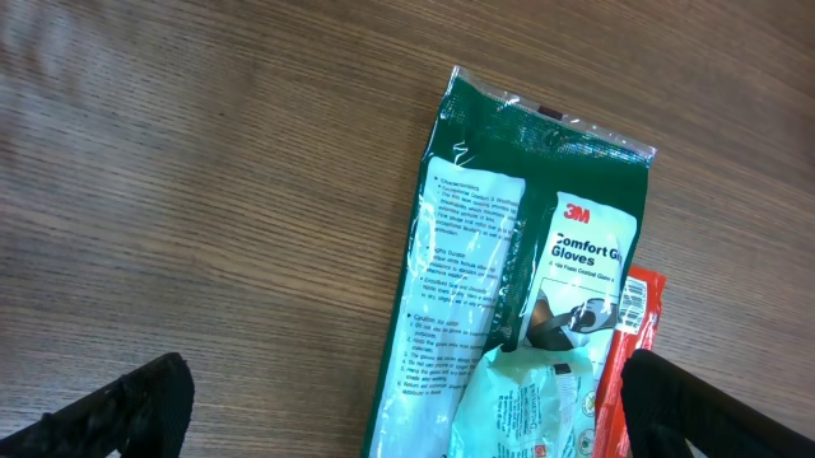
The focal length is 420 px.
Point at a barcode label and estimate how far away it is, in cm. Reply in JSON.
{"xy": [634, 290], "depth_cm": 23.8}
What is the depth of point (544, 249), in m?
0.215
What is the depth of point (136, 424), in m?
0.071
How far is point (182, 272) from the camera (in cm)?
18.3
